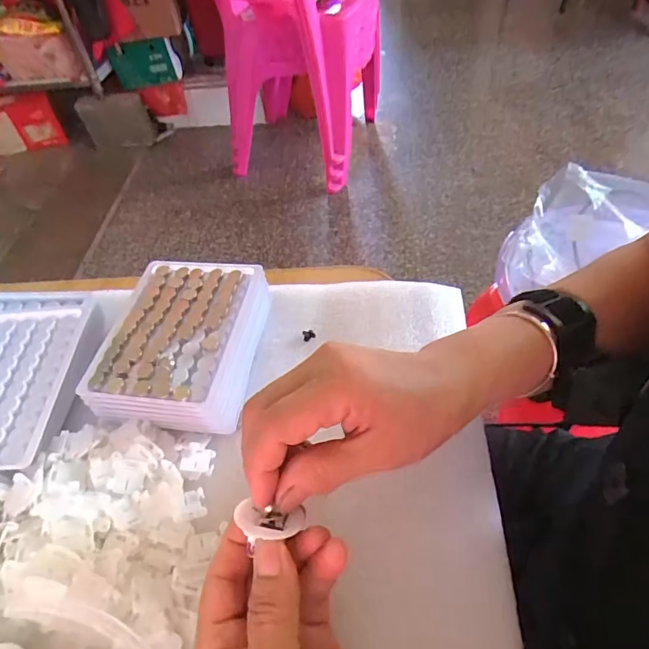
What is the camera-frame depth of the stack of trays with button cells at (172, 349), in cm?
35.5
